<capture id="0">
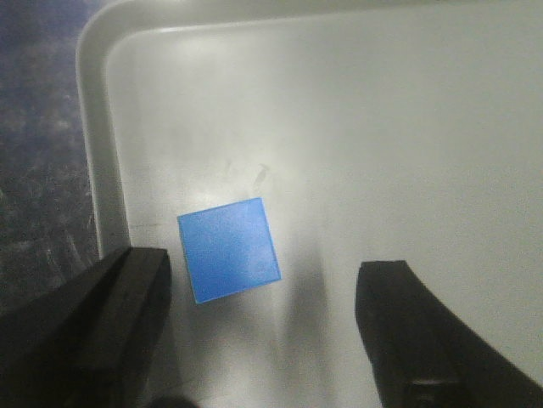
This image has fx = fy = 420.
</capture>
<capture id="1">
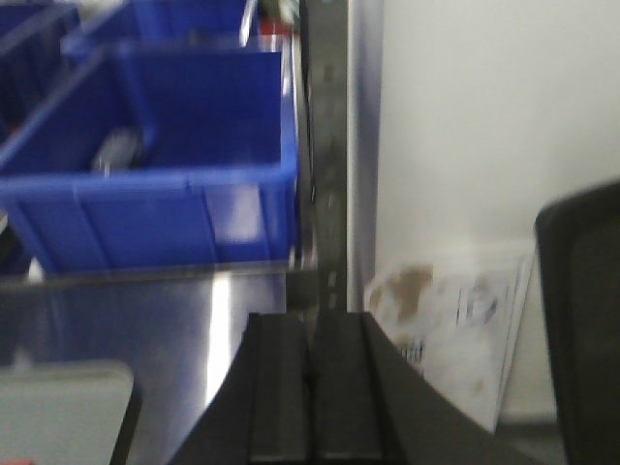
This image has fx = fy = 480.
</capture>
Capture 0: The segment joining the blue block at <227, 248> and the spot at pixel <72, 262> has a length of 7.9 cm.
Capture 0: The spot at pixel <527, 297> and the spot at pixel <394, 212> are 8.1 cm apart.
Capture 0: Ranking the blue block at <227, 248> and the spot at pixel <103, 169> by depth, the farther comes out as the spot at pixel <103, 169>.
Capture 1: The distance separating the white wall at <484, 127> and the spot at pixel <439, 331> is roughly 40.3 cm.
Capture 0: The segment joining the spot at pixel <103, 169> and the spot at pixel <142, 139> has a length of 2.3 cm.
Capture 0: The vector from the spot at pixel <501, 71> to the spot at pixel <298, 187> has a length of 13.6 cm.
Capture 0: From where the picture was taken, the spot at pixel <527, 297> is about 21.8 cm away.
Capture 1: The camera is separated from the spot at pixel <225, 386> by 8.8 cm.
